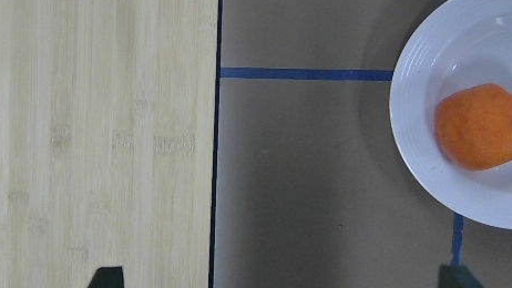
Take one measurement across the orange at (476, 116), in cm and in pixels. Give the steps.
Actual span ≈ 7.1 cm
Edges: (468, 89), (493, 166)
Span in pixels = √((493 − 468)² + (166 − 89)²) = 81 px
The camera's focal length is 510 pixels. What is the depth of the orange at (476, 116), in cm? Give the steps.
Distance = focal length × actual span / span in pixels = 510 × 7.1 / 81 = 44.7 cm
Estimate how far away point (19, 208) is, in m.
0.475
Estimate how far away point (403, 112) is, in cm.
46.0
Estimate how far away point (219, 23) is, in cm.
47.9
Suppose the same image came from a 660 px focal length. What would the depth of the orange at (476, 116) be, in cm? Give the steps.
Distance = focal length × actual span / span in pixels = 660 × 7.1 / 81 = 57.9 cm
